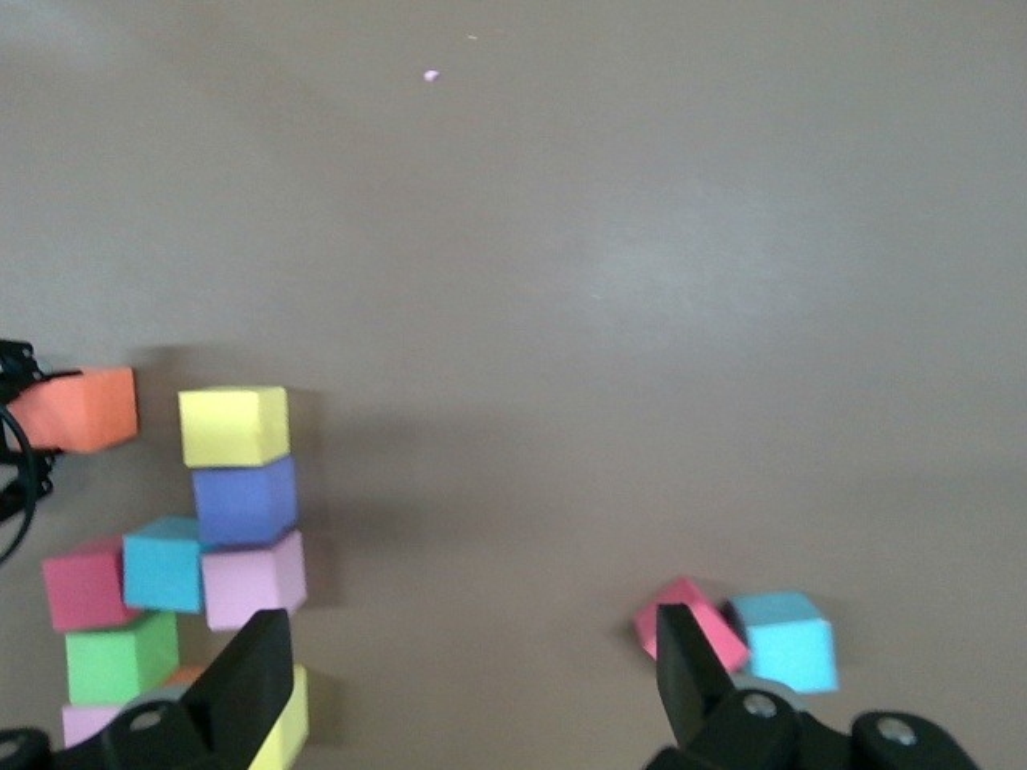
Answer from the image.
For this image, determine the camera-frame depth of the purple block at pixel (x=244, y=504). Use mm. It's 486 millimetres away.
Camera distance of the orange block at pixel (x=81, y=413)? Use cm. Roughly 47.0 centimetres from the viewpoint.
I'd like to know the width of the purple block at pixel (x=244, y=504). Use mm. Around 76 millimetres across.
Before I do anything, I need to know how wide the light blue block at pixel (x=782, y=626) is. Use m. Just about 0.066 metres.
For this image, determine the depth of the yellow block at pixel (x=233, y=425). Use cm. The camera is 48.0 centimetres from the yellow block at pixel (x=233, y=425).
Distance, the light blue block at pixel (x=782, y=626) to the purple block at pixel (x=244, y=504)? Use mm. About 436 millimetres apart.
